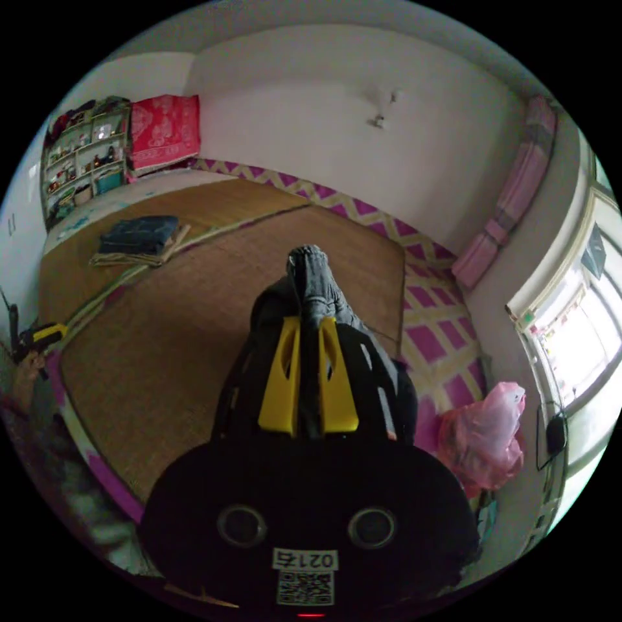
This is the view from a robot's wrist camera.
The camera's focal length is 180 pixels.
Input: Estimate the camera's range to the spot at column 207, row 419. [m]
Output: 0.341
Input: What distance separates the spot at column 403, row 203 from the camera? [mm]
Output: 1354
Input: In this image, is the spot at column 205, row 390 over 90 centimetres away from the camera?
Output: no
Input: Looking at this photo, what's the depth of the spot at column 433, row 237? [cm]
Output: 141.0
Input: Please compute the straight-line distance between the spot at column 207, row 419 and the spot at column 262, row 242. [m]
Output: 0.800
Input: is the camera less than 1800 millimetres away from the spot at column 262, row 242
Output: yes
